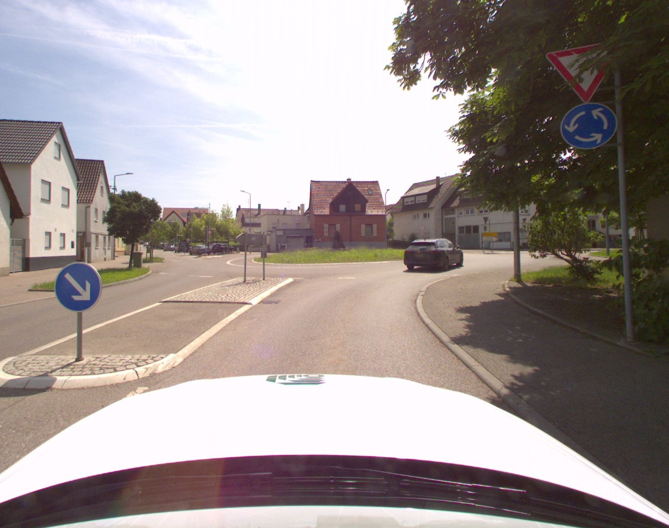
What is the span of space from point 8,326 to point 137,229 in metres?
13.2

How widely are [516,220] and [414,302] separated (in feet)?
14.7

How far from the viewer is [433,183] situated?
59.8 meters

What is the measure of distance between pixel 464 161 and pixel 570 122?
2.72 meters

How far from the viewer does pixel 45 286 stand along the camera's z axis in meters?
10.7

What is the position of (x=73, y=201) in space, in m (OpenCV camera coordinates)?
(-18.06, -4.18, 22.14)

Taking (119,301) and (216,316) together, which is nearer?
(216,316)

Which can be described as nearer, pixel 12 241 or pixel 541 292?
pixel 541 292

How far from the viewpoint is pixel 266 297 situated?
9.38 meters

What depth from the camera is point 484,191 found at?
8.46 meters

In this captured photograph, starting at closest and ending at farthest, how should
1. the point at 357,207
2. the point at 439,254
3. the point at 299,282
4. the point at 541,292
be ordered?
1. the point at 541,292
2. the point at 299,282
3. the point at 439,254
4. the point at 357,207

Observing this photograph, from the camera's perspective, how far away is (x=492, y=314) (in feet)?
22.3

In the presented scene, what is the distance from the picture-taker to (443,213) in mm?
55630

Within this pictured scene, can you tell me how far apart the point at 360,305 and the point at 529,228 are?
5.88 meters

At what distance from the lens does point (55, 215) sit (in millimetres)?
19959

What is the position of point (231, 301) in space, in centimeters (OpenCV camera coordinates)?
(-260, 91, 861)

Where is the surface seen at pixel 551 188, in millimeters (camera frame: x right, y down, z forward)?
(3809, -1350, 6814)

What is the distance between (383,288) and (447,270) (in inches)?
272

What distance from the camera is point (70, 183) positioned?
21.6 metres

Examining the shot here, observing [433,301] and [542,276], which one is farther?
[542,276]

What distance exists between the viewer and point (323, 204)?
46747 millimetres

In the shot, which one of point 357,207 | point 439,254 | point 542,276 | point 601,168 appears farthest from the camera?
point 357,207

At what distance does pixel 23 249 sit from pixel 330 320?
64.8 ft
